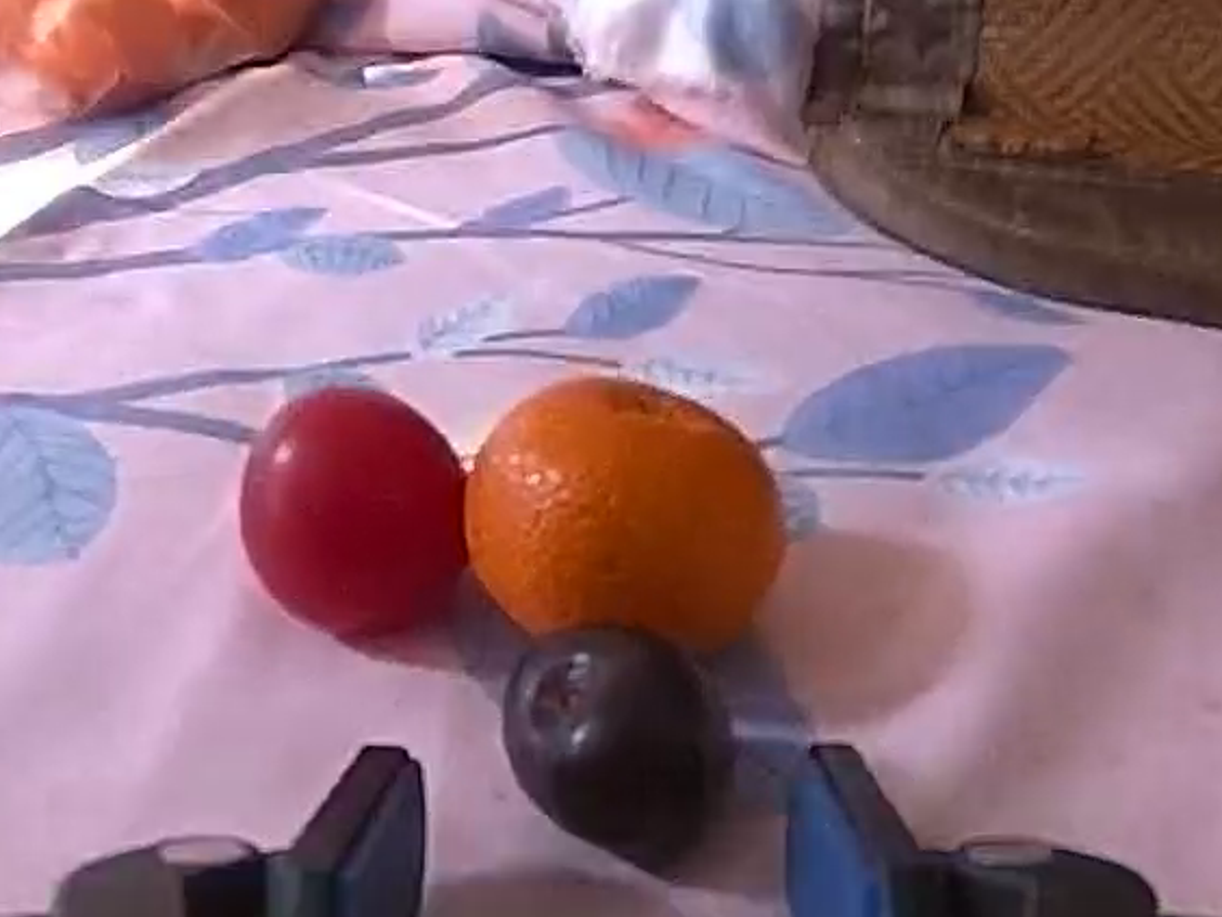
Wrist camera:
<question>Is the breadth of the dark plum at x=616, y=746 smaller than 1 centimeter? Write 1 for yes and 0 for no.</question>
<answer>0</answer>
